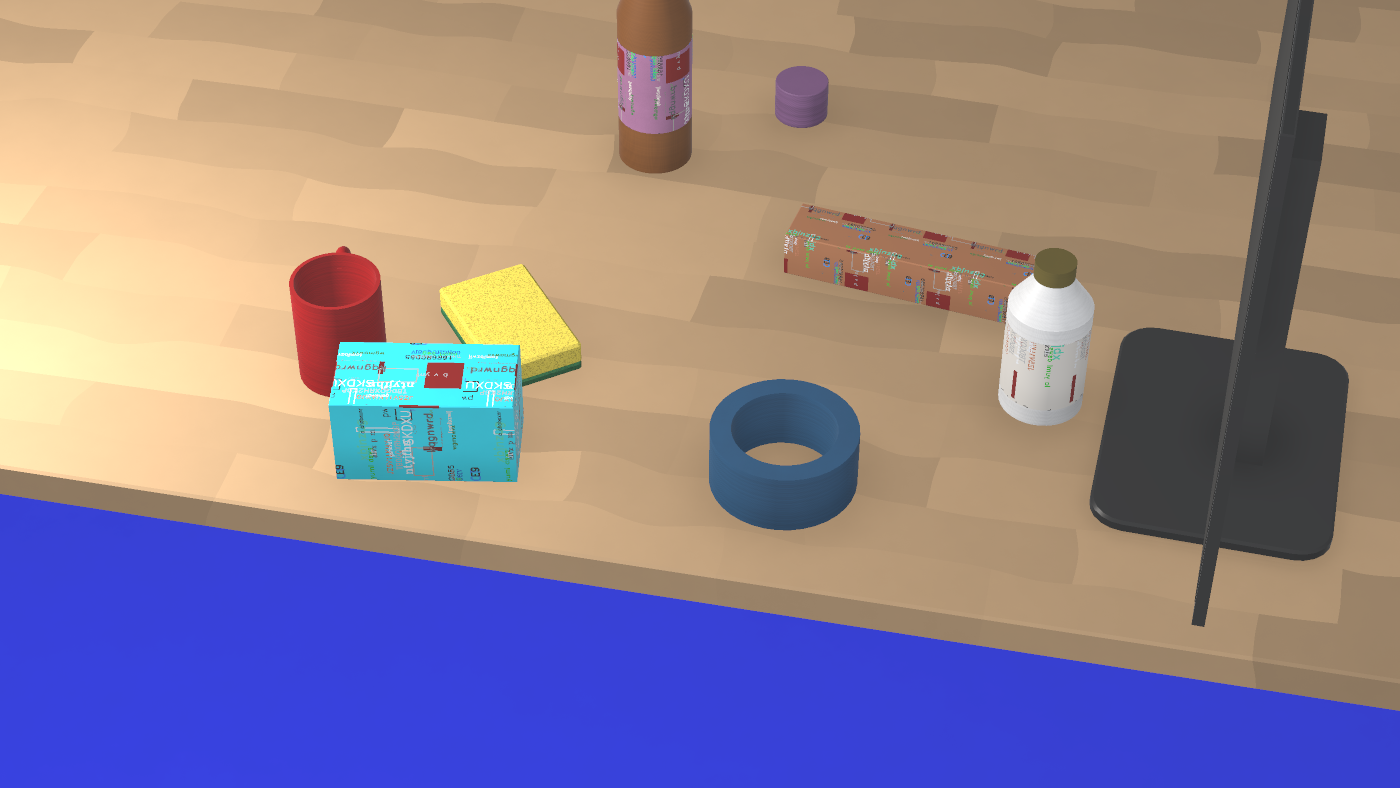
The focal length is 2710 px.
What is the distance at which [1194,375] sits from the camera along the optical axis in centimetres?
201.0

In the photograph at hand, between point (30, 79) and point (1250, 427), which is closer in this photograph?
point (1250, 427)

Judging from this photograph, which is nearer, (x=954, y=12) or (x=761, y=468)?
(x=761, y=468)

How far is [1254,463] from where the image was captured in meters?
1.94

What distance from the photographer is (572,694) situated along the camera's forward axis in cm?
298.4

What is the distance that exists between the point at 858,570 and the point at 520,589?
4.195ft

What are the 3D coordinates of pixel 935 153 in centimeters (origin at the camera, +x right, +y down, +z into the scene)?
(19.4, -19.8, 223.3)

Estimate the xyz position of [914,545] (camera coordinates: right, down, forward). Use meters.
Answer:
(0.150, 0.106, 1.889)

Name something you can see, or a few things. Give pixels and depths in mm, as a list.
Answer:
- monitor (1192, 375): 2010 mm
- mug (333, 312): 1947 mm

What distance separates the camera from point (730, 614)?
3077 millimetres

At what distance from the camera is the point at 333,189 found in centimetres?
219.2

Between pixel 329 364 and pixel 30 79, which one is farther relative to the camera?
pixel 30 79

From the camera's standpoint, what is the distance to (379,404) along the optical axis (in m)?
1.89

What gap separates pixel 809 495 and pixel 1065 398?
22.0 cm

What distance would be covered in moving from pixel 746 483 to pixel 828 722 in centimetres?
112.1

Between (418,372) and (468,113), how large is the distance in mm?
421

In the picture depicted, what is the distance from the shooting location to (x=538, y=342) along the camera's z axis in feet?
6.60

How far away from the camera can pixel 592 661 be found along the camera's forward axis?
3.02 meters
